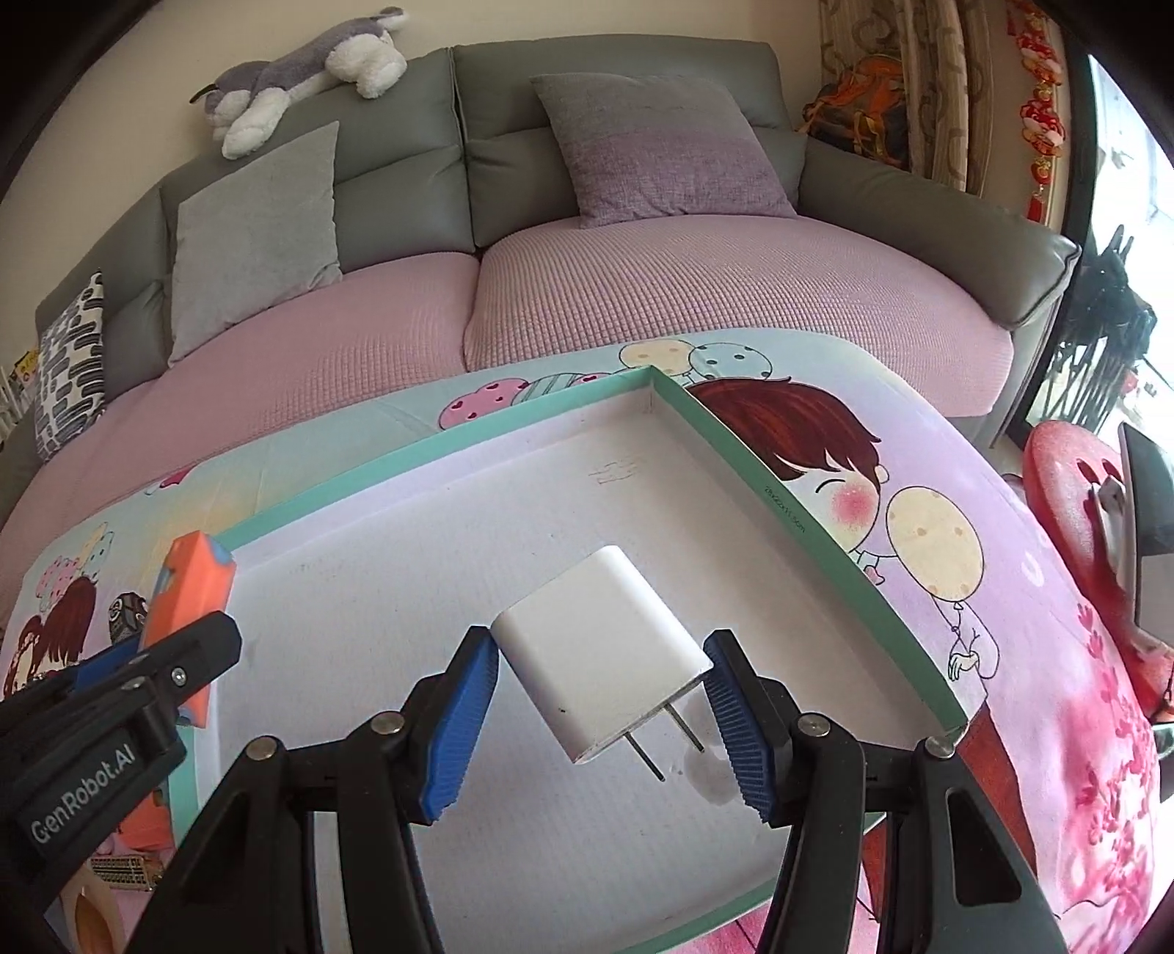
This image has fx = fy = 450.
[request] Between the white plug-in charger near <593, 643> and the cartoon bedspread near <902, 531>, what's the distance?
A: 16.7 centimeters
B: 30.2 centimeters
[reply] A
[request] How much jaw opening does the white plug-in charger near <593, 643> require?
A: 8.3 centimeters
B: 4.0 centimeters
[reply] B
